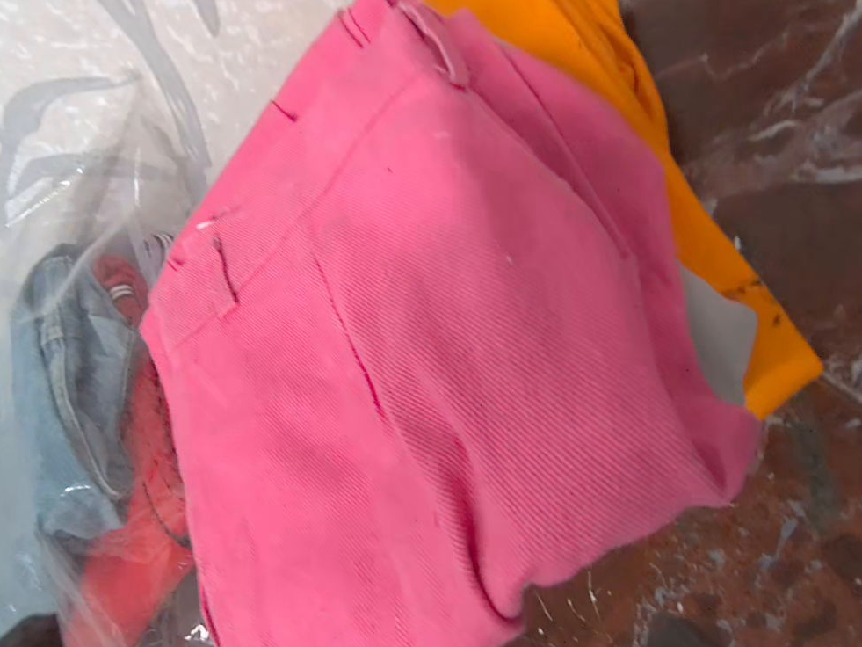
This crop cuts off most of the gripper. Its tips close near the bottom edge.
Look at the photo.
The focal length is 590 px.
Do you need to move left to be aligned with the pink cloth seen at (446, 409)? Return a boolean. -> false
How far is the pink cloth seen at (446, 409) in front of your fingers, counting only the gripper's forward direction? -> 0.084 m
